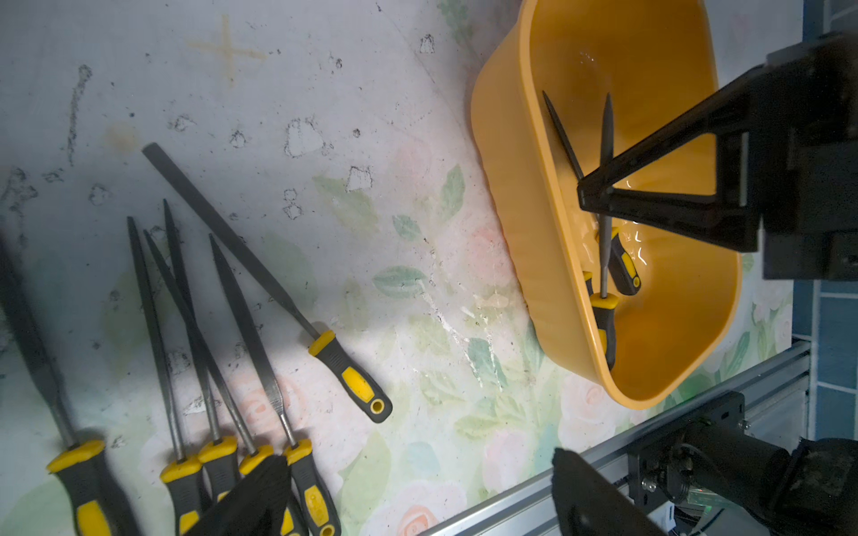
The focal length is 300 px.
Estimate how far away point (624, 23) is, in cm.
20.1
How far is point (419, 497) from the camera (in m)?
0.21
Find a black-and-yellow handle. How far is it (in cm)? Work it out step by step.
Pixel: (364, 391)
Opposite edges: (317, 338), (388, 415)
Span in pixels = √((388 - 317)² + (415 - 338)²) = 105 px
Physical span ≈ 6.0 cm
Distance = focal length × physical span / span in pixels = 300 × 6.0 / 105 = 17.1 cm
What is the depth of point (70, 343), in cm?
13.4
